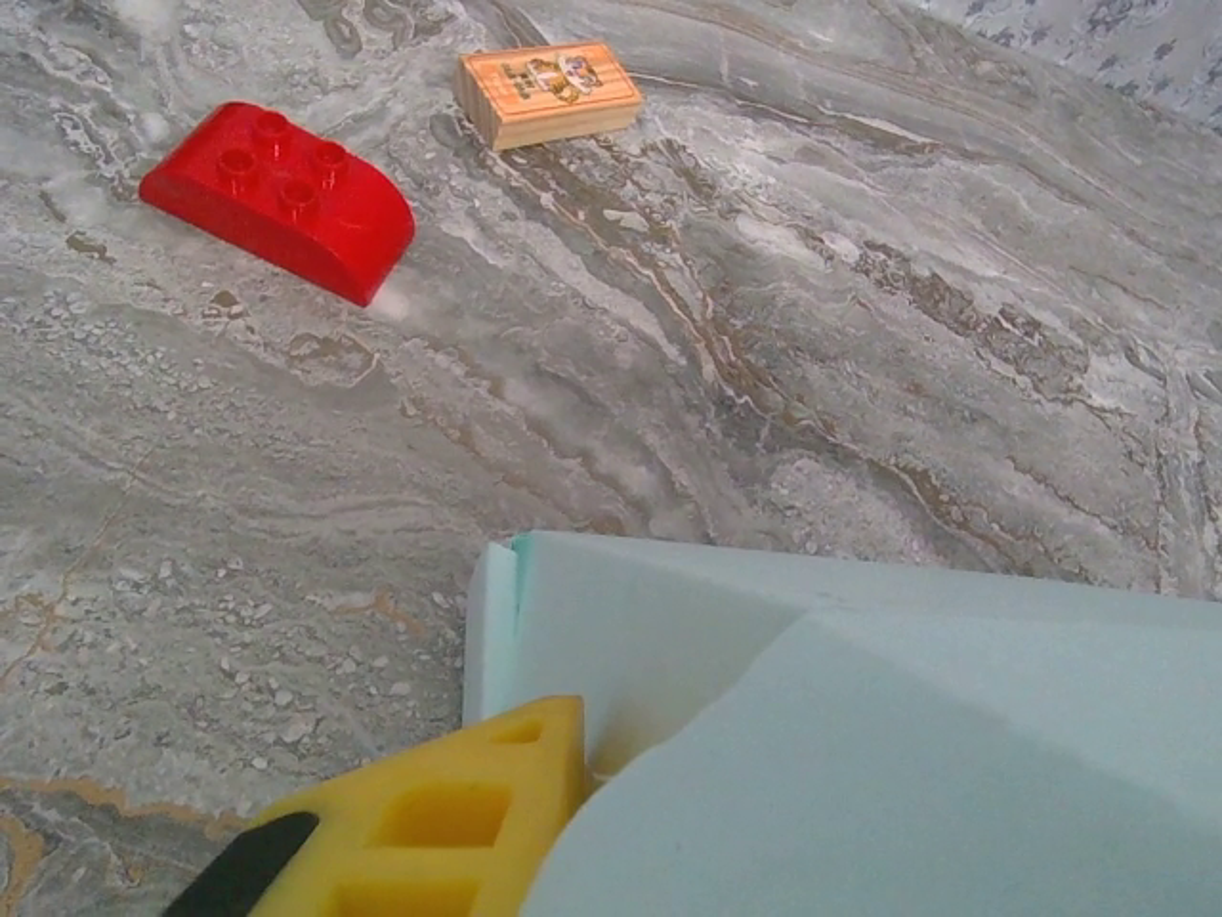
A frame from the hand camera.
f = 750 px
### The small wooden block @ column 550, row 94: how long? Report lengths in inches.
2.5in

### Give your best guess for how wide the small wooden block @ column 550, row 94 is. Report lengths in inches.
1.3in

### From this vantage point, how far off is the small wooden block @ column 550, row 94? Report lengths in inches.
9.9in

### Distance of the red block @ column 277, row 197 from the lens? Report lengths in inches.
7.5in

